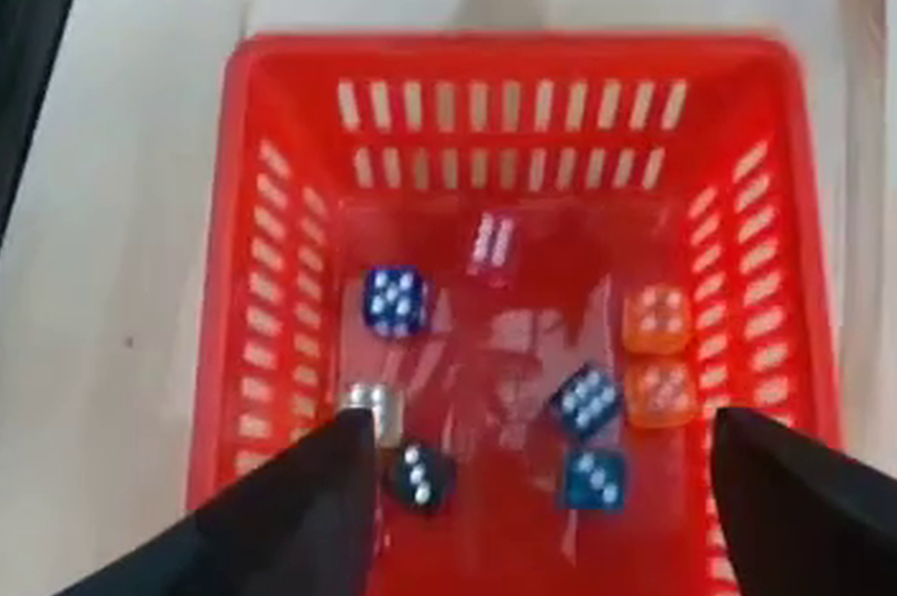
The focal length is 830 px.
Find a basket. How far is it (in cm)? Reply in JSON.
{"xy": [617, 138], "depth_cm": 19.1}
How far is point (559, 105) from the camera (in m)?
0.18
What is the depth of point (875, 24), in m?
0.23
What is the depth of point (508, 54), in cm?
16.6
